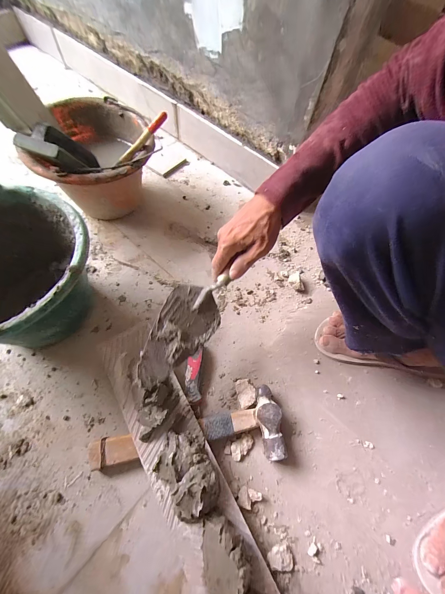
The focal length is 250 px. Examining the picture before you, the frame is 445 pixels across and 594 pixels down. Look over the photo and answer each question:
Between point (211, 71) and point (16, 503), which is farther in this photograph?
point (211, 71)

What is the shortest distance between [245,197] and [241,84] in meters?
0.227

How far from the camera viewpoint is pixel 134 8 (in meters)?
0.535

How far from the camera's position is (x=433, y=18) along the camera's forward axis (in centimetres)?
50.7

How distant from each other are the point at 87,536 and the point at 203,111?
865 millimetres

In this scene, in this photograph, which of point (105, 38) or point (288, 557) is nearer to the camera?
point (288, 557)

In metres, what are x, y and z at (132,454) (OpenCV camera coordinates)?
(-0.134, 0.236, 0.377)

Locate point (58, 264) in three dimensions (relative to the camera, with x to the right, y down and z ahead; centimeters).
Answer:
(-31.9, -6.3, 48.9)

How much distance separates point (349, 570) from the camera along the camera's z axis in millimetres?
354

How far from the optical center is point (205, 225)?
24.11 inches

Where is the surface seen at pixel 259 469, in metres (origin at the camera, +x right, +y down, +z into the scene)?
(0.060, 0.276, 0.402)

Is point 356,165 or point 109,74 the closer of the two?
point 356,165

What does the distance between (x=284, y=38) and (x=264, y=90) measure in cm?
8.0

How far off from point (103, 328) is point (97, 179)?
0.273m

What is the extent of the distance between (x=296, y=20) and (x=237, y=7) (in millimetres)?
121

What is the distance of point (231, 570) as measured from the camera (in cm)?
29.9

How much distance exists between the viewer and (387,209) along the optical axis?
0.170 meters

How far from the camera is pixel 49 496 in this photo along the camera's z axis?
0.371m

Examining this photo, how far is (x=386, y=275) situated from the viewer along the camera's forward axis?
20.8cm

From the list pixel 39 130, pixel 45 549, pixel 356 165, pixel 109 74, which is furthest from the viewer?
pixel 109 74

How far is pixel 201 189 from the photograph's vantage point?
0.661m

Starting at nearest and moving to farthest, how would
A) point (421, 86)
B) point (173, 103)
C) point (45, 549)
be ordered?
point (421, 86), point (45, 549), point (173, 103)

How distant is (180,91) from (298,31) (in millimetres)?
350
